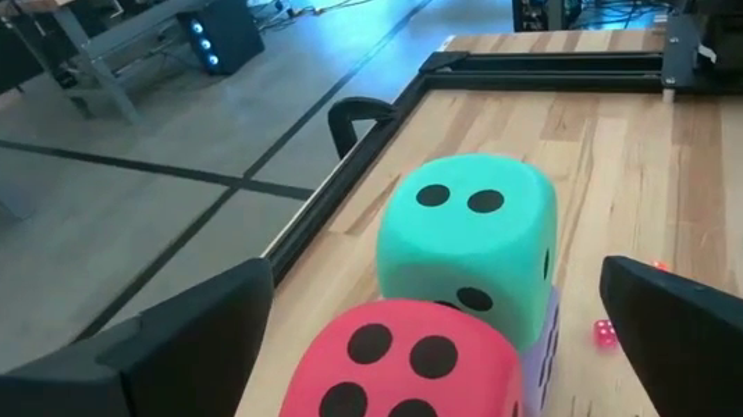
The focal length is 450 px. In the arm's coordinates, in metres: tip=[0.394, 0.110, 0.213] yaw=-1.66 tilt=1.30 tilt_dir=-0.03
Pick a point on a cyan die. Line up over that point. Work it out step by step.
Cyan die: at (469, 227)
Where the gripper would land: (478, 408)
Gap right in the picture ≈ 0.008 m
Gap up in the picture ≈ 0.081 m
Picture right, in the arm's axes = (cos(yaw), sin(yaw)) = (cos(-1.66), sin(-1.66)) = (-0.089, -0.996)
Picture up, in the arm's axes = (-sin(yaw), cos(yaw)) = (0.996, -0.089)
Move = gap right × picture right + gap up × picture up = 0.008 × (-0.089, -0.996) + 0.081 × (0.996, -0.089) = (0.080, -0.015) m
New position = tip + move = (0.394, 0.110) + (0.080, -0.015) = (0.474, 0.095) m
Length of the move = √(0.080² + (-0.015)²) = 0.081 m
Lined up before moving (within 0.02 m)? 0.081 ≥ 0.02, so no
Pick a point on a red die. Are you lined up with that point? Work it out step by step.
Red die: at (409, 373)
Where the gripper would land: (478, 408)
Gap right in the picture ≈ -0.022 m
Gap up in the picture ≈ 0.014 m
Picture right, in the arm's axes = (cos(yaw), sin(yaw)) = (cos(-1.66), sin(-1.66)) = (-0.089, -0.996)
Picture up, in the arm's axes = (-sin(yaw), cos(yaw)) = (0.996, -0.089)
Move = gap right × picture right + gap up × picture up = -0.022 × (-0.089, -0.996) + 0.014 × (0.996, -0.089) = (0.016, 0.021) m
New position = tip + move = (0.394, 0.110) + (0.016, 0.021) = (0.410, 0.131) m
Length of the move = √(0.016² + 0.021²) = 0.026 m
Lined up (within 0.02 m)? 0.026 ≥ 0.02, so no
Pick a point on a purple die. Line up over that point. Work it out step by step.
Purple die: at (536, 357)
Where the gripper would land: (478, 408)
Gap right in the picture ≈ 0.030 m
Gap up in the picture ≈ 0.069 m
Picture right, in the arm's axes = (cos(yaw), sin(yaw)) = (cos(-1.66), sin(-1.66)) = (-0.089, -0.996)
Picture up, in the arm's axes = (-sin(yaw), cos(yaw)) = (0.996, -0.089)
Move = gap right × picture right + gap up × picture up = 0.030 × (-0.089, -0.996) + 0.069 × (0.996, -0.089) = (0.066, -0.036) m
New position = tip + move = (0.394, 0.110) + (0.066, -0.036) = (0.460, 0.074) m
Length of the move = √(0.066² + (-0.036)²) = 0.075 m
Lined up before moving (within 0.02 m)? 0.075 ≥ 0.02, so no
